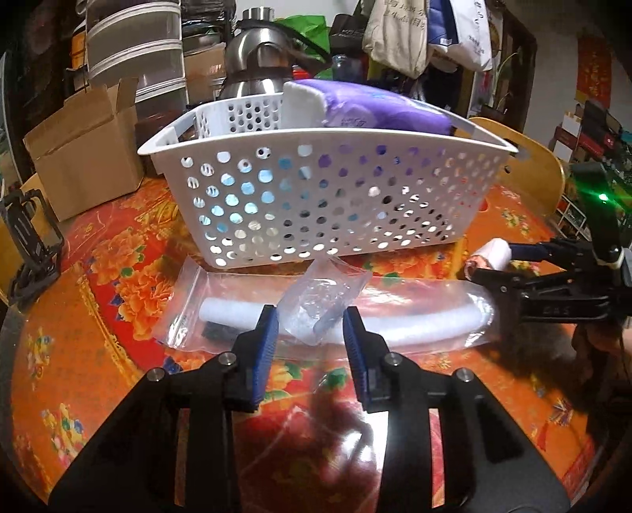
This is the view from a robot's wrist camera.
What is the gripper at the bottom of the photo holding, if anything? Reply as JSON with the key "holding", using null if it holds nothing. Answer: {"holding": null}
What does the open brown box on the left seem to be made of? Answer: It seems to be made of cardboard.
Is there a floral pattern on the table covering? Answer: Yes, there is.
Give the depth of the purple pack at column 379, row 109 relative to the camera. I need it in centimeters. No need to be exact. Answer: 13 cm.
